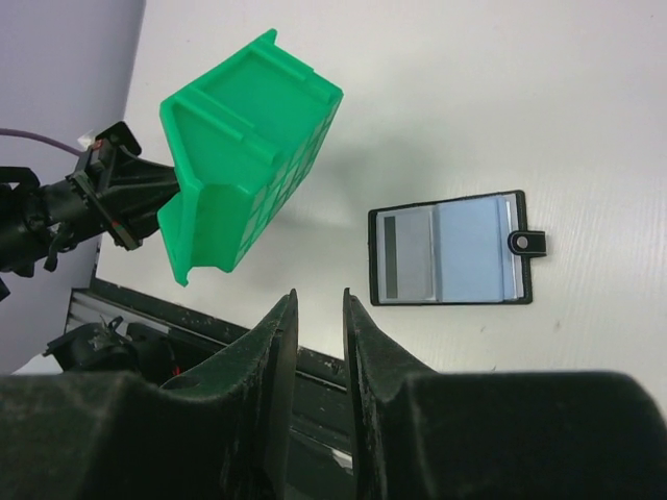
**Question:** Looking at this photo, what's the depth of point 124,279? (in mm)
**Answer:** 671

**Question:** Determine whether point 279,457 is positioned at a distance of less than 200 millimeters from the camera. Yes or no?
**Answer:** Yes

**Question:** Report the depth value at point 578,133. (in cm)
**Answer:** 35.3

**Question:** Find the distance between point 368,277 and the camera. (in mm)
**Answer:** 443

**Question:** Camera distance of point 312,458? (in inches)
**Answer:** 18.0

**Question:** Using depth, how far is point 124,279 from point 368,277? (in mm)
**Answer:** 447

